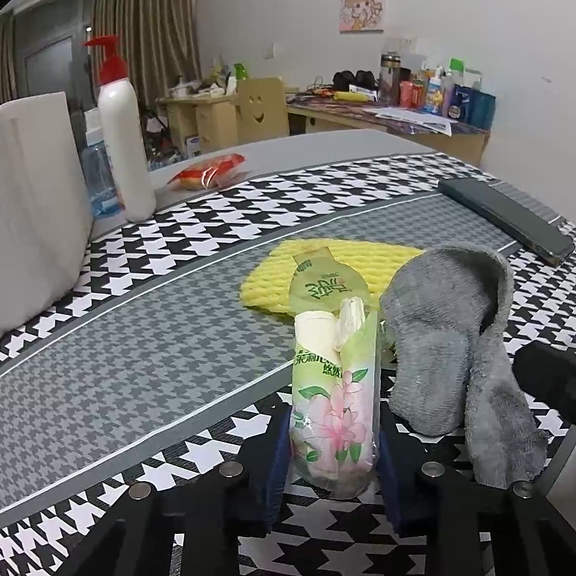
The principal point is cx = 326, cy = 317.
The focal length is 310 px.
<question>Please state where the grey fuzzy sock is relative to the camera as three numbers (x, y, z) in millimeters, using axes x right, y down, z forward.</question>
<answer>[49, -11, 124]</answer>
<question>Find the green floral tissue pack in the camera frame (x right, y down, z forward) and report its coordinates in millimeters.</question>
<answer>[3, 11, 114]</answer>
<question>With the camera at the origin and axes x right, y down, z forward, what are the coordinates of the red-orange snack packet in millimeters?</question>
<answer>[-121, -162, 271]</answer>
